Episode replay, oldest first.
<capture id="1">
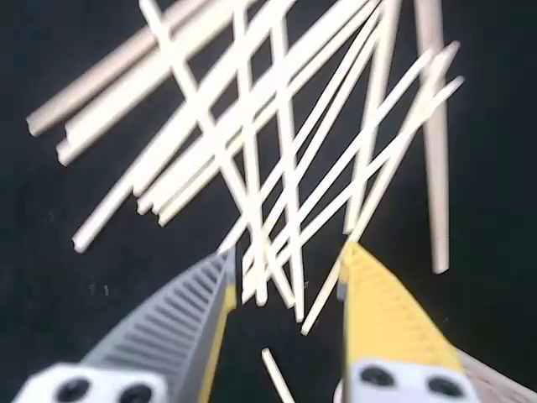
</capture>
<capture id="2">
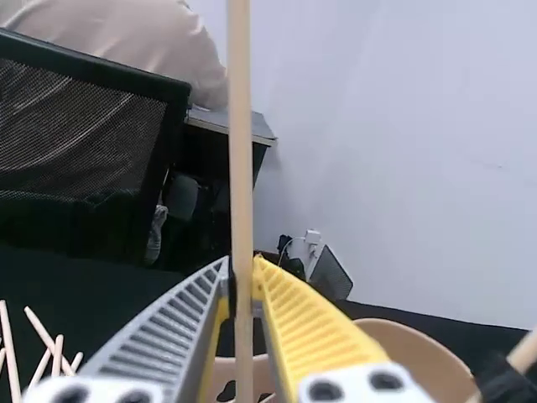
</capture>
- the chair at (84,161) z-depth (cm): 63.6
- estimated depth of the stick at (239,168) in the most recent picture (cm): 12.3
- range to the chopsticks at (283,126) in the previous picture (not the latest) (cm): 22.6
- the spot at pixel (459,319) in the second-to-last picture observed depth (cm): 24.2
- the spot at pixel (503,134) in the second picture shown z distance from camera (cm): 81.9
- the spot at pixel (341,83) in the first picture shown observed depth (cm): 23.2
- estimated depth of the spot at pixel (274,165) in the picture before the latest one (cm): 22.5
